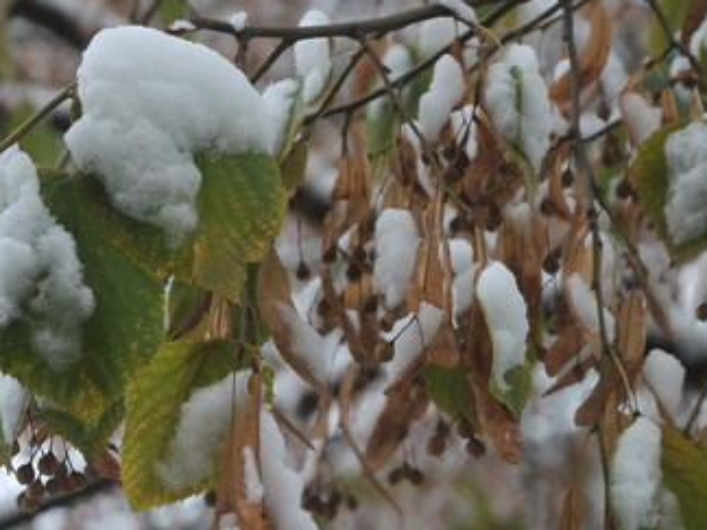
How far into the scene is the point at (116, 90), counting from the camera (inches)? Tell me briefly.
The depth of the point at (116, 90) is 22.4 in.

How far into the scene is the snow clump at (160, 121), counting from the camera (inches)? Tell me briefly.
The depth of the snow clump at (160, 121) is 22.4 in.

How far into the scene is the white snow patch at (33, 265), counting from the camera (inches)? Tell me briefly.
The depth of the white snow patch at (33, 265) is 22.4 in.

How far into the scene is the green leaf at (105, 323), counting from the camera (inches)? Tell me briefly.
The depth of the green leaf at (105, 323) is 22.5 in.

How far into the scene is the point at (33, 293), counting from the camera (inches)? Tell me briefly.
The depth of the point at (33, 293) is 22.3 in.

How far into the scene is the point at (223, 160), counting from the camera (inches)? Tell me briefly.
The depth of the point at (223, 160) is 22.5 in.

